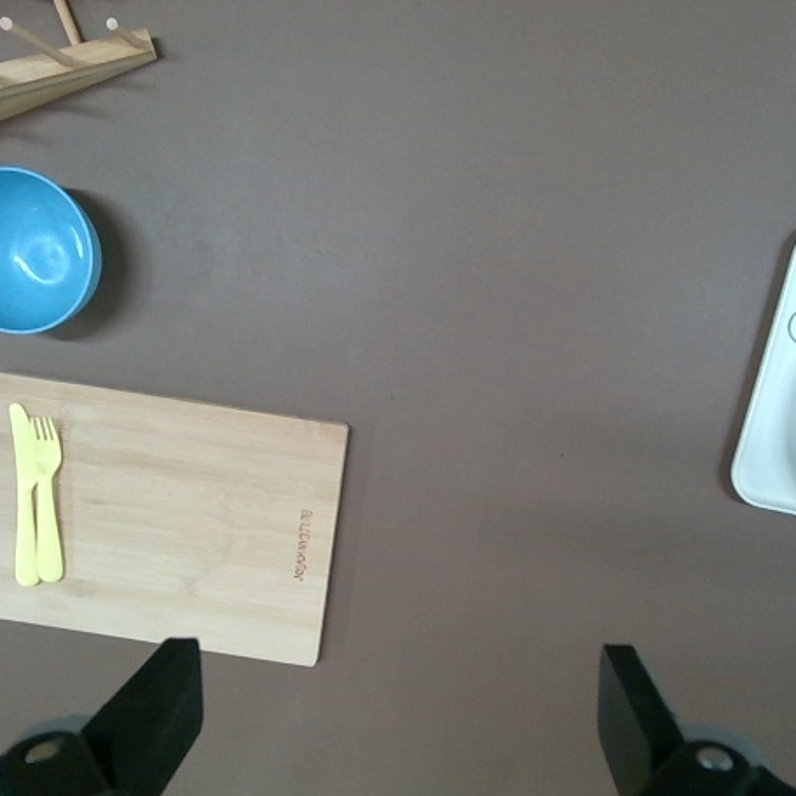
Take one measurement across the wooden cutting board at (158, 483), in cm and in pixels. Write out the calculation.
Actual size ≈ 23.8 cm
Endpoints: (135, 638), (171, 398)
Apparent size = √((171 − 135)² + (638 − 398)²) = 243 px
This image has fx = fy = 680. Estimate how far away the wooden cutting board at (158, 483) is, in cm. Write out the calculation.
Depth = focal length × actual size / apparent size = 680 × 23.8 / 243 = 66.6 cm
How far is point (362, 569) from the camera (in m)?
0.65
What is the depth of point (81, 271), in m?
0.59
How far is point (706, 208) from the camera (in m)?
0.60
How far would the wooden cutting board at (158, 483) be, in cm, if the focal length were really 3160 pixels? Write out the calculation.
Depth = focal length × actual size / apparent size = 3160 × 23.8 / 243 = 309.5 cm
